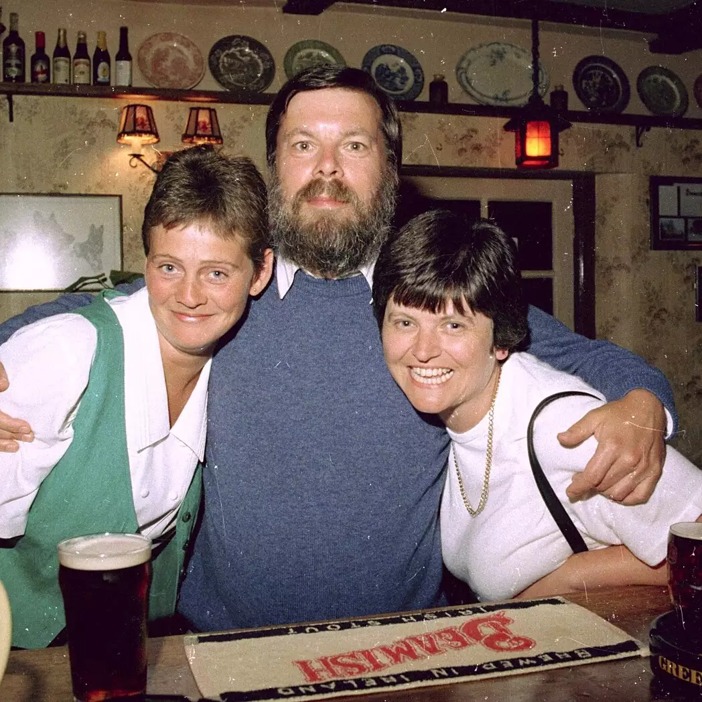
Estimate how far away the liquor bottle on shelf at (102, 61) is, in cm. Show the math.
Edges: (101, 31), (101, 86)
Real size: about 29.2 cm
Apparent size = 86 - 31 = 55 px
Focal length: about 740 px
Depth = focal length * real size / apparent size = 740 * 29.2 / 55 = 392.9 cm
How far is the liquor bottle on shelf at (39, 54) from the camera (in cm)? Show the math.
Edges: (40, 31), (40, 83)
Real size: about 27.9 cm
Apparent size = 83 - 31 = 52 px
Depth = focal length * real size / apparent size = 740 * 27.9 / 52 = 397.0 cm
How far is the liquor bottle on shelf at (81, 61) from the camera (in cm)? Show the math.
Edges: (82, 31), (81, 85)
Real size: about 28.6 cm
Apparent size = sqrt((82 - 81)^2 + (85 - 31)^2) = 54 px
Depth = focal length * real size / apparent size = 740 * 28.6 / 54 = 391.9 cm
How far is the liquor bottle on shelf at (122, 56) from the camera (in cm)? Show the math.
Edges: (122, 26), (122, 86)
Real size: about 32.3 cm
Apparent size = 86 - 26 = 60 px
Depth = focal length * real size / apparent size = 740 * 32.3 / 60 = 398.4 cm
